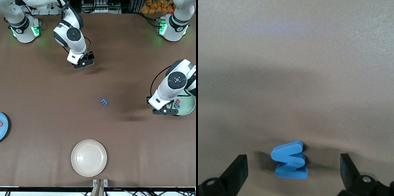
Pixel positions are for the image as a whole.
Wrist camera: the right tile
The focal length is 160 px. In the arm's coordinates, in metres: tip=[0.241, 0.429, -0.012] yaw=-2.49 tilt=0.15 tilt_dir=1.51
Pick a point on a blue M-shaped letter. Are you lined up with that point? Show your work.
Blue M-shaped letter: pixel (290, 160)
Going straight down, the gripper lands at: (294, 156)
Offset right in the picture ≈ -0.001 m
Offset up in the picture ≈ 0.003 m
Picture right, in the arm's axes = (cos(yaw), sin(yaw)) = (cos(-2.49), sin(-2.49)) = (-0.795, -0.606)
Picture up, in the arm's axes = (-sin(yaw), cos(yaw)) = (0.606, -0.795)
Move = offset right × picture right + offset up × picture up = -0.001 × (-0.795, -0.606) + 0.003 × (0.606, -0.795) = (0.003, -0.002) m
Goal = tip + move = (0.241, 0.429) + (0.003, -0.002) = (0.244, 0.427) m
Distance to move = √(0.003² + (-0.002)²) = 0.004 m
Lined up (within 0.02 m)? 0.004 < 0.02, so yes
